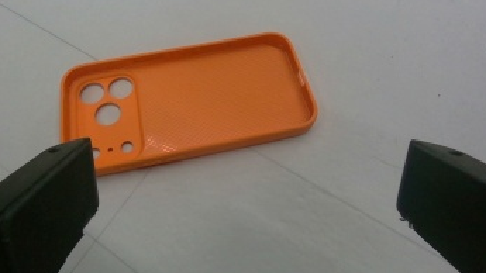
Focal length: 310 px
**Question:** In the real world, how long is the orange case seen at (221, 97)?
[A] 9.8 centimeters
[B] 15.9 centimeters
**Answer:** [B]

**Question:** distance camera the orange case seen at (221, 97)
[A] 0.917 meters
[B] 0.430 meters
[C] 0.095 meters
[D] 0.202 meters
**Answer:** [D]

